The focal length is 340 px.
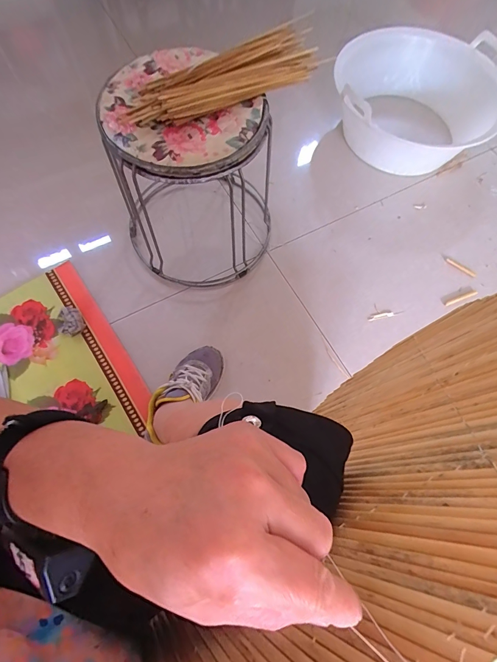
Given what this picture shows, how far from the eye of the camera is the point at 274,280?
85.1 cm

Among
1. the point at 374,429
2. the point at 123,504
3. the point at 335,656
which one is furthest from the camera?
the point at 374,429

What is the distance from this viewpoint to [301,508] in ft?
0.49

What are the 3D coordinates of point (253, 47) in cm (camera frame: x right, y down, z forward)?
(0.9, -50.8, 60.8)

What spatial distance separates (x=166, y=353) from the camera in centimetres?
78.7

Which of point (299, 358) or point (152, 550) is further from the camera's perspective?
point (299, 358)

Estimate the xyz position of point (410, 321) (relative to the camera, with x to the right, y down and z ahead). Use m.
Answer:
(0.388, -0.023, 0.814)

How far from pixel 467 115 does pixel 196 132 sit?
914 mm

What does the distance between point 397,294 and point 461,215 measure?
343 mm

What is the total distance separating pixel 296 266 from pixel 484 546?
74.7 cm

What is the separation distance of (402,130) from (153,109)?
0.86 meters

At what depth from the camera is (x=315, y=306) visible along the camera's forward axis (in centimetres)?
83.0

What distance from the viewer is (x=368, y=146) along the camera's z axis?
99.4 cm

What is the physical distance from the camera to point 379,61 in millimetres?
989

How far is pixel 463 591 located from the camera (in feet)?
0.55

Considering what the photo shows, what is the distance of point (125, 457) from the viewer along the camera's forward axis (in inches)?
6.87

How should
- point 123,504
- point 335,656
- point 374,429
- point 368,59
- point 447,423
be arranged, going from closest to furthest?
point 123,504 < point 335,656 < point 447,423 < point 374,429 < point 368,59

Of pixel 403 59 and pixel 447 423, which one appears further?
pixel 403 59

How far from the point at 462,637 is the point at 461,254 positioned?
0.94 metres

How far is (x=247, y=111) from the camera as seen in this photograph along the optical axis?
583 millimetres

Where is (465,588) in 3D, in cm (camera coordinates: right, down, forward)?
(10.8, 12.8, 16.9)

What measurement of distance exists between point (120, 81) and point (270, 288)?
1.669ft

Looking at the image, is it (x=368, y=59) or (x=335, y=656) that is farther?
(x=368, y=59)
